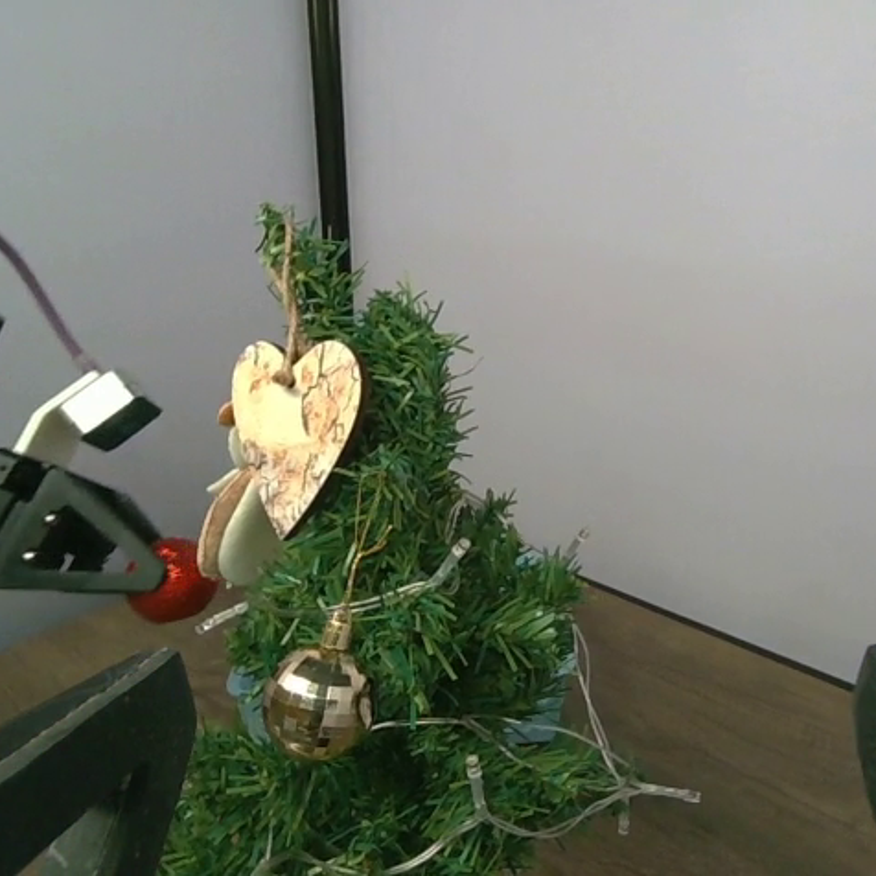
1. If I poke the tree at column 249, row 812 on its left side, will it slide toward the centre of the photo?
yes
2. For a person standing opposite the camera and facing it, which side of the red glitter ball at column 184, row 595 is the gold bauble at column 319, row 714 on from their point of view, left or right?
left
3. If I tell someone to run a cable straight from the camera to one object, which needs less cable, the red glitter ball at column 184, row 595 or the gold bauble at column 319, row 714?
the gold bauble
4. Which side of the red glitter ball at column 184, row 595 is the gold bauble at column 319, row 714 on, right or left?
right
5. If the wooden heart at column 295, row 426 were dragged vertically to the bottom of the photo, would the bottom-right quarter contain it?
no
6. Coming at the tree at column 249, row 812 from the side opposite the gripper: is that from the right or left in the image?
left
